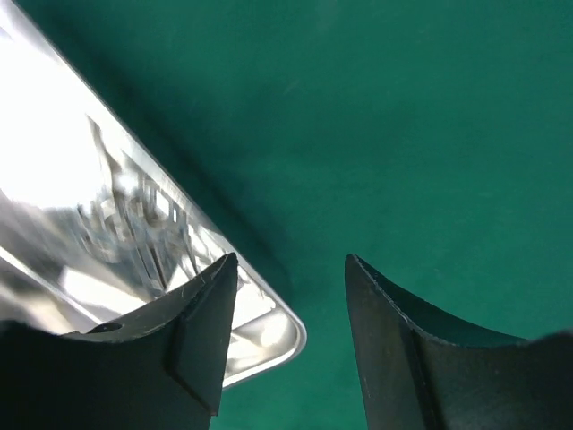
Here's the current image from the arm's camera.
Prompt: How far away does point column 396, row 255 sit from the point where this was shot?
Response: ~23.5 cm

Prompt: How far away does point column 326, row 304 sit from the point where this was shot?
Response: ~25.7 cm

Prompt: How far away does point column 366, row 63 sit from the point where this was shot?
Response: ~17.0 cm

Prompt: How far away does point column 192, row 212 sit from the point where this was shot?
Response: ~20.8 cm

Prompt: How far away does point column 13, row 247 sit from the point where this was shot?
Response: ~22.0 cm

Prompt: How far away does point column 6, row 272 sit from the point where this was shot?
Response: ~23.1 cm

